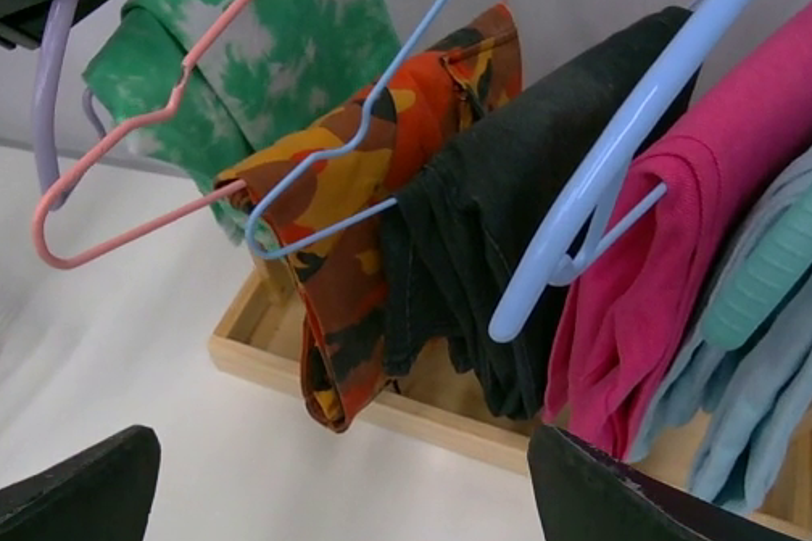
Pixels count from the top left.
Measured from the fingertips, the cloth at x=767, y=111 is 256 millimetres away.
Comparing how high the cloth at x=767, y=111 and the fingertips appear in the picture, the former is higher.
